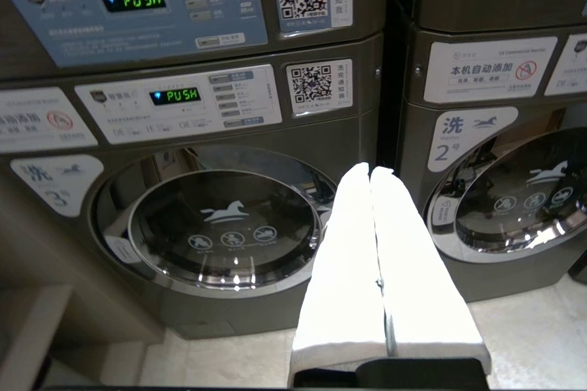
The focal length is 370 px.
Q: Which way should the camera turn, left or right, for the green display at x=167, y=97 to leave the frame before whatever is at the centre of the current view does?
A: right
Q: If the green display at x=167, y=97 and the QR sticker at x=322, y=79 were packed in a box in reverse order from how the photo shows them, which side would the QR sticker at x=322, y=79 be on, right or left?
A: left
